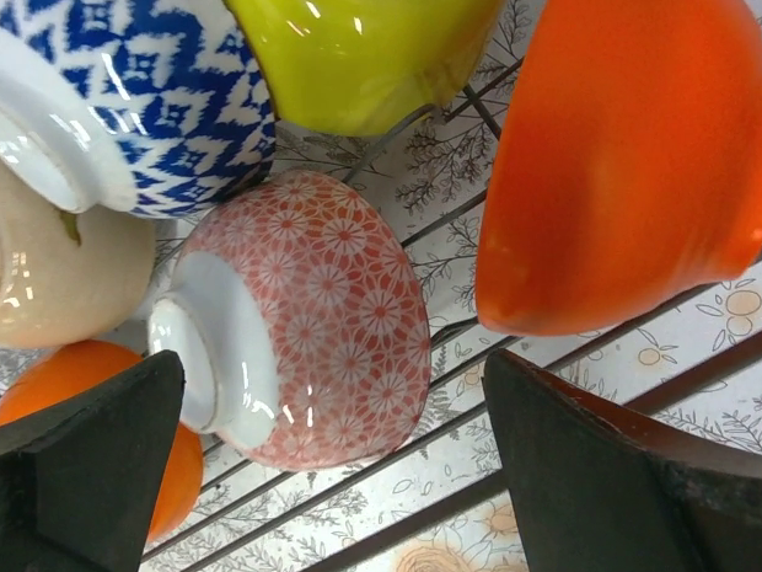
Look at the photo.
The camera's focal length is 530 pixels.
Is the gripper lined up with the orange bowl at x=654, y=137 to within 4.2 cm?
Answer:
No.
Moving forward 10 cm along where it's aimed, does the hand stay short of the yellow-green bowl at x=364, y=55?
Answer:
No.
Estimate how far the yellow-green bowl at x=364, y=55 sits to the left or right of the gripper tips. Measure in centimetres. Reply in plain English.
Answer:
My estimate is 0.9 cm to the right.
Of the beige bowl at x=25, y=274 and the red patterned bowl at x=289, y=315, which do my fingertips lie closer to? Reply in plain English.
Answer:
Nearer: the red patterned bowl
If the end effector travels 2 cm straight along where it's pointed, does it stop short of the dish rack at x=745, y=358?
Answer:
Yes.
